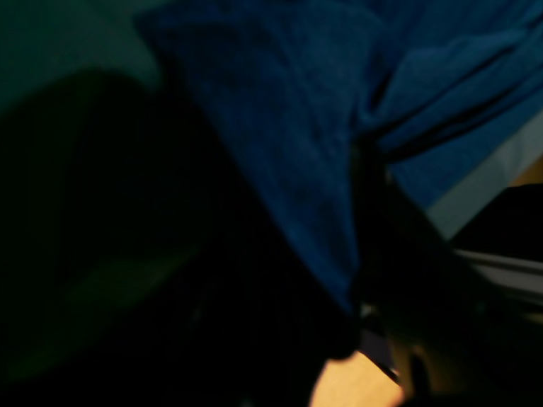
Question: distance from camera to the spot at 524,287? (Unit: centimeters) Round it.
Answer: 26 centimeters, roughly.

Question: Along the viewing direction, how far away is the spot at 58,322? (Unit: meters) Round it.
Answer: Somewhere near 0.10 meters.

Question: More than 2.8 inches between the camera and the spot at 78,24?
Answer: Yes.

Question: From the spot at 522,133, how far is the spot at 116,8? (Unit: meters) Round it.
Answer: The distance is about 0.24 meters.

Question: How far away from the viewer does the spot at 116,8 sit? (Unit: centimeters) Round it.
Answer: That's 10 centimeters.

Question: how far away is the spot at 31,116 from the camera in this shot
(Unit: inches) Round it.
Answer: Roughly 4 inches.

